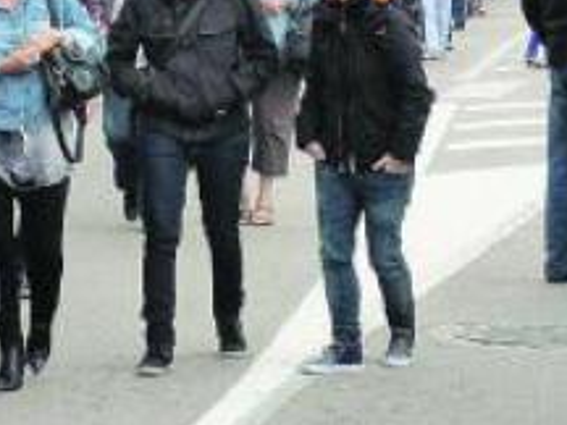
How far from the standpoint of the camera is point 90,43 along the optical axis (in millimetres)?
12216

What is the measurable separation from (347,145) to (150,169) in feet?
2.43

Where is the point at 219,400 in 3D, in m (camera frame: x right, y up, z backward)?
(-0.22, -0.65, -11.79)

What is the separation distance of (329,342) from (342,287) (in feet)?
2.67

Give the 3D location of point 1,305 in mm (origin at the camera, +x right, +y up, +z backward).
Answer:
(-1001, -330, -12131)

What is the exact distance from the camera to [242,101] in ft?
41.7

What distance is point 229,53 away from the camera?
12708 mm

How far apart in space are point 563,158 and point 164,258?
11.7 ft

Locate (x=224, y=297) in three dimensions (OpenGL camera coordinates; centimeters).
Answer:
(-22, -32, -1288)

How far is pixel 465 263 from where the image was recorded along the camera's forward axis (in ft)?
54.1

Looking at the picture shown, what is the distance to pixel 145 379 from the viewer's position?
1237 centimetres

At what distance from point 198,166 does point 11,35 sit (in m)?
1.01

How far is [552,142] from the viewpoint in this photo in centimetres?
1571

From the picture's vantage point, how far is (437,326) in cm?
1396

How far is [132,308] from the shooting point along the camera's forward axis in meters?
14.6

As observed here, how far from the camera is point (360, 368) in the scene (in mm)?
12592

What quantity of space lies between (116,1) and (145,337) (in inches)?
250
